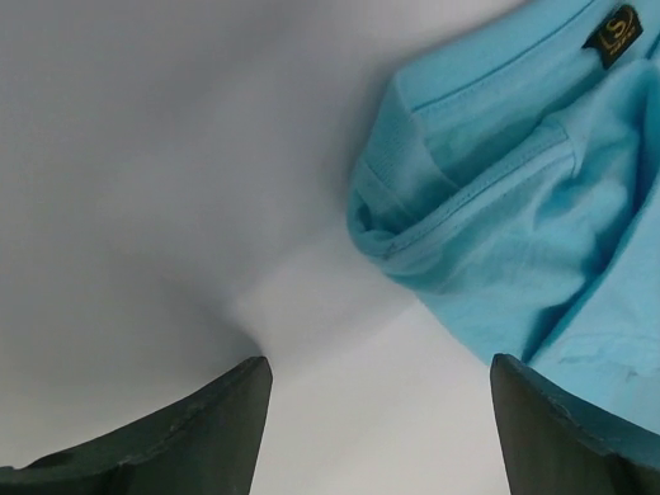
The gripper needs to line up with the turquoise cloth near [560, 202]; what side-to-side move does that take in inches? Return JSON. Count right as positive. -> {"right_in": 2.5}
distance from camera to the small dark label in inches? Return JSON. -> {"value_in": 6.2}
From the tips of the fingers, how far forward along the approach axis is the turquoise cloth in inches? Return JSON. -> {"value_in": 2.2}
how far sideways is the small dark label from the tool tip
(in inches) Return JSON. Use signs: + is right. -> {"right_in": 3.0}
